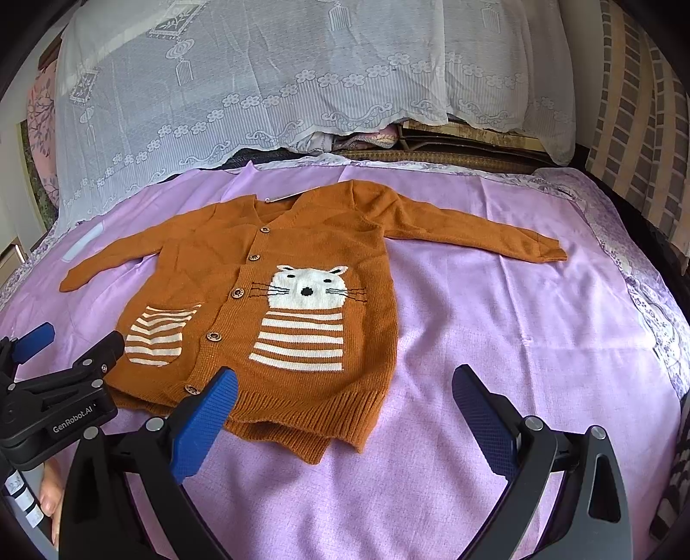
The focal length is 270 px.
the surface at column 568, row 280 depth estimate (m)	0.250
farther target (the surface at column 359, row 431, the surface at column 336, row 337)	surface at column 336, row 337
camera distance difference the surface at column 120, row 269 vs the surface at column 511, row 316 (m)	0.084
